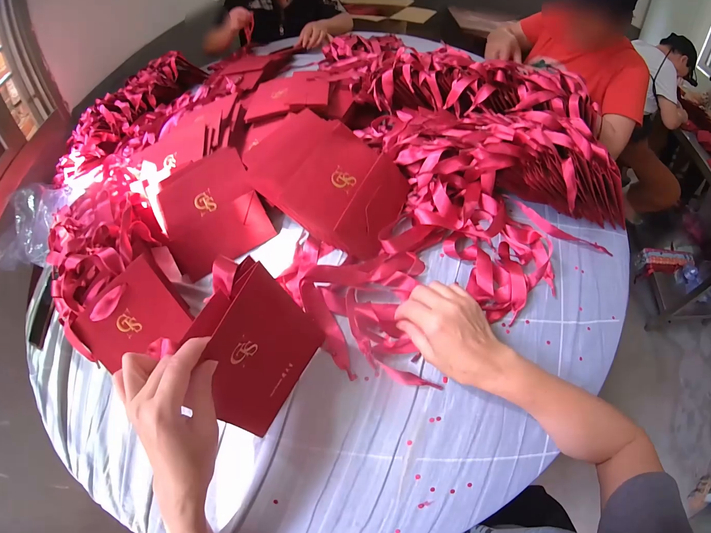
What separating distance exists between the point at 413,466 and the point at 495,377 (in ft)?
0.41

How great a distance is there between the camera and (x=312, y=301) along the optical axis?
361 mm

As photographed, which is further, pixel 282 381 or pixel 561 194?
pixel 561 194

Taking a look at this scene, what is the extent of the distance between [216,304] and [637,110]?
0.90 meters

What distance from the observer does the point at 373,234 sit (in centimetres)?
39.6

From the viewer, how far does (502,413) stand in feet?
0.95

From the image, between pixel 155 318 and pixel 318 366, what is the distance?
205 millimetres

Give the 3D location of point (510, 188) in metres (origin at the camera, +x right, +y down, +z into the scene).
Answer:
(0.224, -0.119, 0.418)

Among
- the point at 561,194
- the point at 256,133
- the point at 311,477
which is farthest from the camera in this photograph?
the point at 256,133

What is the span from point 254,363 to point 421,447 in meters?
0.19

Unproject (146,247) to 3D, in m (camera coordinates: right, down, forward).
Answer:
(-0.285, -0.029, 0.363)

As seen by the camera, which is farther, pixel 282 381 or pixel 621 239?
pixel 621 239

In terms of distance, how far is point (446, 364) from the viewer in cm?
27.8

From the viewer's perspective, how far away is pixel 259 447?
0.29 meters

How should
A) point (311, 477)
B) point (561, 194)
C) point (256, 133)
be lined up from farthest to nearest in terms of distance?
1. point (256, 133)
2. point (561, 194)
3. point (311, 477)

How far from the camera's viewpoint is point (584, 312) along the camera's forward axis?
345mm

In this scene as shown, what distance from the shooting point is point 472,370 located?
0.27m

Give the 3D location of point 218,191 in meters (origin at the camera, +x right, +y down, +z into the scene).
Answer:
(-0.190, -0.104, 0.402)

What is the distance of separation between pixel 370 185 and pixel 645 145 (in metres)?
1.51

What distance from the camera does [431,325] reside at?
279 mm

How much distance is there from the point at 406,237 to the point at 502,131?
218mm

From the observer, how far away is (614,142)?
0.49m
